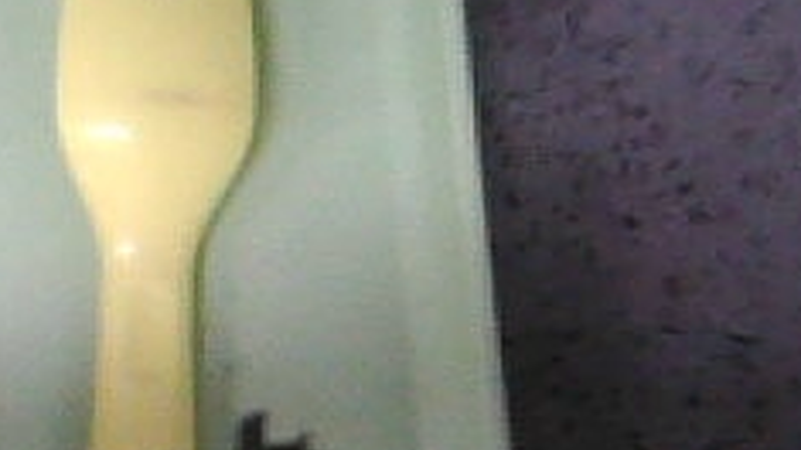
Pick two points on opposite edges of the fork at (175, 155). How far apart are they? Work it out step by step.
Real span ≈ 2.3 cm
Endpoints: (66, 155), (247, 155)
Apparent span = 247 − 66 = 181 px
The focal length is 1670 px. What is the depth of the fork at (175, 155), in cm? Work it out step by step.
Distance = focal length × real span / apparent span = 1670 × 2.3 / 181 = 21.2 cm
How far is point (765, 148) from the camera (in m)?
0.230
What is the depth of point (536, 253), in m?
0.226
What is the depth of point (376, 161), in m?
0.224
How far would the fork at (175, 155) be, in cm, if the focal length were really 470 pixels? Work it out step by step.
Distance = focal length × real span / apparent span = 470 × 2.3 / 181 = 6.0 cm
